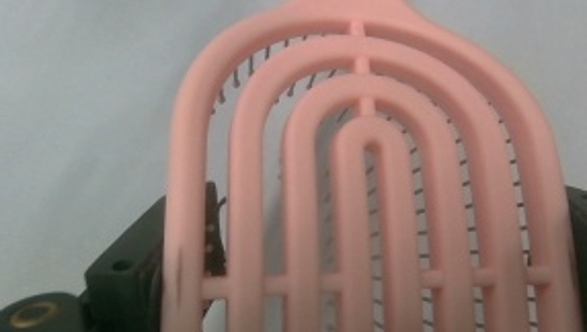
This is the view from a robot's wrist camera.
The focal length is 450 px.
please estimate depth for the hairbrush near (364, 244)
6.9 cm.
please estimate depth for point (120, 302)
6.5 cm.
please estimate depth for point (450, 326)
6.8 cm.
please estimate depth for point (48, 152)
15.1 cm.
please estimate depth for point (138, 304)
6.5 cm.
please estimate depth for point (368, 17)
8.3 cm.
farther from camera: point (187, 306) or point (27, 3)?
Point (27, 3).
